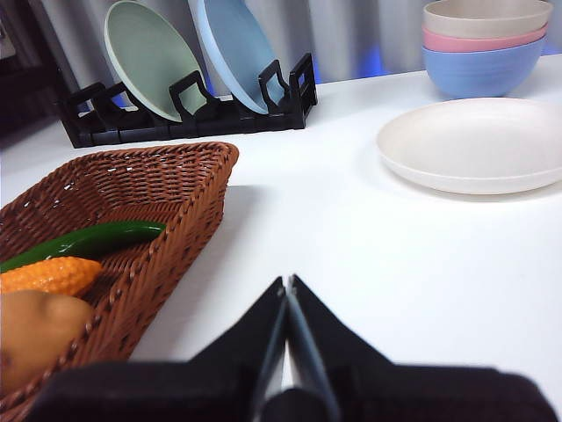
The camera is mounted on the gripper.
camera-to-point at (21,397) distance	17 cm
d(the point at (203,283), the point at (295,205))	13 cm
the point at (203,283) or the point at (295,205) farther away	the point at (295,205)
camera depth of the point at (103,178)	42 cm
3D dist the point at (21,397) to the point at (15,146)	73 cm
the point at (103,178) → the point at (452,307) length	36 cm
